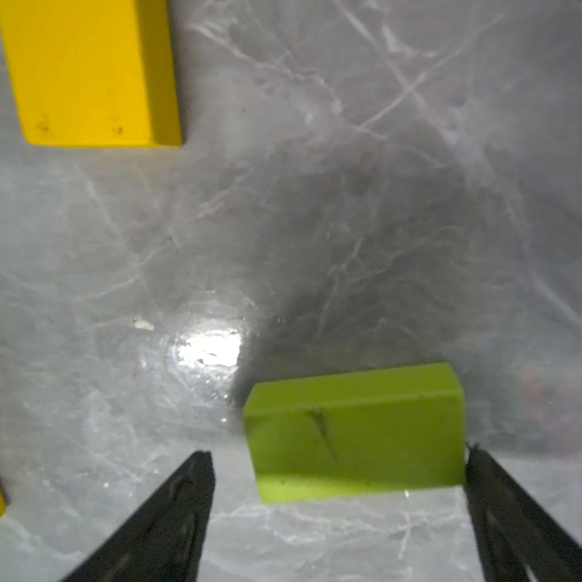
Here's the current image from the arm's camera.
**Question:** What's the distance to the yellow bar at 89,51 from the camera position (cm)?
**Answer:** It's 6.8 centimetres away.

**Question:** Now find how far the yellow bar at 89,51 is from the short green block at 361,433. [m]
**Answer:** That's roughly 0.104 metres.

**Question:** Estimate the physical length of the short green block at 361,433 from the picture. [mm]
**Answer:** Probably 59 millimetres.

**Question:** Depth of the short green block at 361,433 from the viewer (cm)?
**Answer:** Roughly 8.8 centimetres.

